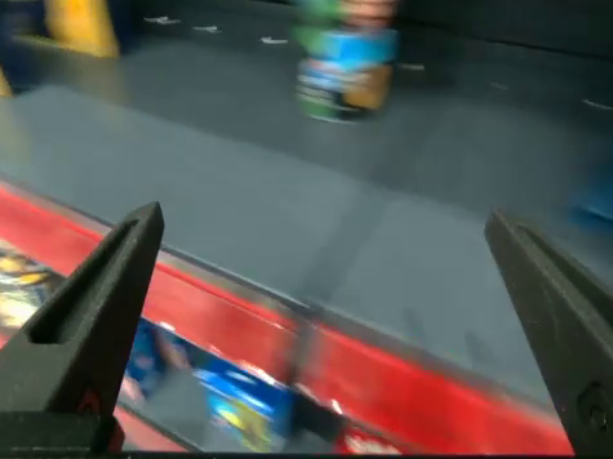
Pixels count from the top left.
(1) Where along the depth axis is the patterned can near (x=345, y=57), counting from the camera, in centimetres?
Solution: About 33.9 centimeters.
(2) Not the pixel distance, the real one: how far is the patterned can near (x=345, y=57) from the red shelf lip near (x=7, y=204), in centimetres?
Solution: About 29.0 centimeters.
(3) closer one? the red shelf lip near (x=7, y=204) / the surface at (x=492, y=78)
Solution: The red shelf lip near (x=7, y=204).
(4) Range to the surface at (x=294, y=299), in centimetres?
Solution: About 23.3 centimeters.
(5) Can you estimate how far the surface at (x=580, y=61) is from the surface at (x=294, y=299), in centimetres?
Solution: About 33.7 centimeters.
(6) Give the depth of the surface at (x=582, y=320) relative to the camera. Give it in centimetres.
Solution: About 8.1 centimeters.
(7) What's the distance to the surface at (x=580, y=61) from the camera position, in centimetres?
Solution: About 36.9 centimeters.
(8) depth check: the surface at (x=337, y=365) vs the surface at (x=54, y=388), which is farther
Solution: The surface at (x=337, y=365).
